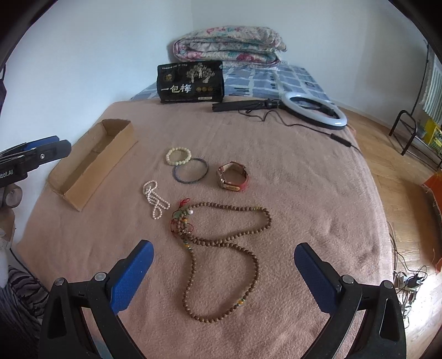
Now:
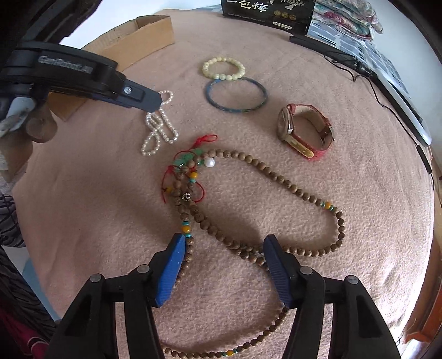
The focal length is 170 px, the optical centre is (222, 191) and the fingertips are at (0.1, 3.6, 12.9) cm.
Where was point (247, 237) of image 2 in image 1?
[220, 237]
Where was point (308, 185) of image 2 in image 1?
[242, 203]
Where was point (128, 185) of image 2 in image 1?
[152, 236]
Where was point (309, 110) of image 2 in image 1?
[231, 165]
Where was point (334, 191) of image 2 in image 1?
[258, 200]
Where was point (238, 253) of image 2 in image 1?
[219, 245]
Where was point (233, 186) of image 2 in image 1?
[205, 218]
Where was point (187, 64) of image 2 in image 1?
[155, 158]
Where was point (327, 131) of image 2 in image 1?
[245, 172]
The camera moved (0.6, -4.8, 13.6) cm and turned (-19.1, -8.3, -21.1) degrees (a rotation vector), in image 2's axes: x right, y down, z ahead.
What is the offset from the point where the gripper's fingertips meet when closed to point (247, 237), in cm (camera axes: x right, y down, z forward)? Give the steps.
Match in image 1: (220, 237)
Lens distortion: small
Corrected for the turn = (220, 237) rotated by (19.1, 8.3, 21.1) degrees = (238, 181)
Disparity in y = 181 - 237 = -56 px
Pixels from centre = 181 - 191 = -10 px
Depth = (focal length * move down - pixels from centre * move ahead) / disparity = (170 * (-4.8) - (-10) * 13.6) / (-56) = (-816 - (-136)) / (-56) = -680 / (-56) = 12.1 cm
Right of the camera = (x - centre x) * depth / focal length = (247 - 222) * 12.1 / 170 = 1.8 cm
Down from the camera = (y - centre y) * depth / focal length = (237 - 191) * 12.1 / 170 = 3.3 cm
Offset = (right, down, depth) - fingertips = (1.8, 3.3, 12.1) - (0.1, 3.6, 12.9) = (1.7, -0.3, -0.8) cm
Between the fingers? yes
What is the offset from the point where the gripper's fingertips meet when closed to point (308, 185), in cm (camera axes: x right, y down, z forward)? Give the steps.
Match in image 1: (242, 203)
Lens distortion: too large to triangulate
Depth ≈ 13.6 cm
Right of the camera ≈ 7.6 cm
Down from the camera ≈ -0.5 cm
Offset = (right, down, depth) - fingertips = (7.6, -0.5, 13.6) - (0.1, 3.6, 12.9) = (7.5, -4.1, 0.7) cm
Between the fingers? no
